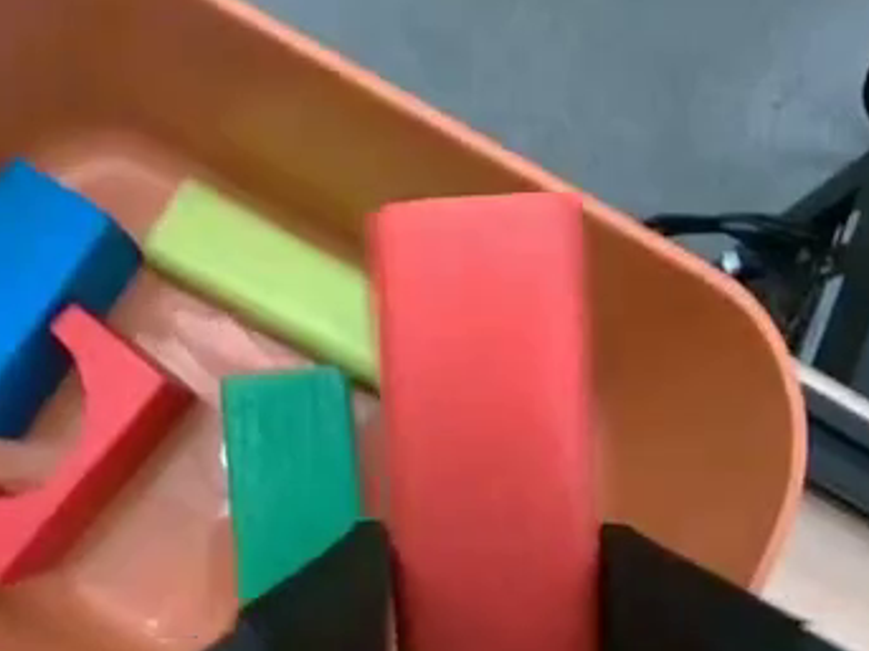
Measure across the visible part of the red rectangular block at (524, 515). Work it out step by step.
Physical size ≈ 2.4 cm
Edge pixels: (389, 523), (597, 511)
Size in pixels = √((597 − 389)² + (523 − 511)²) = 208 px
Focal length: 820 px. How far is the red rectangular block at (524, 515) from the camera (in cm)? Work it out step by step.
Distance from the camera = focal length × physical size ÷ size in pixels = 820 × 2.4 ÷ 208 = 9.5 cm
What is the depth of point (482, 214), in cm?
9.2
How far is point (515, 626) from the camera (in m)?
0.095
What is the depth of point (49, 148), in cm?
21.1
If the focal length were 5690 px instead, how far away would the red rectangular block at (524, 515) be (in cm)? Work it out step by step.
Distance from the camera = focal length × physical size ÷ size in pixels = 5690 × 2.4 ÷ 208 = 65.7 cm
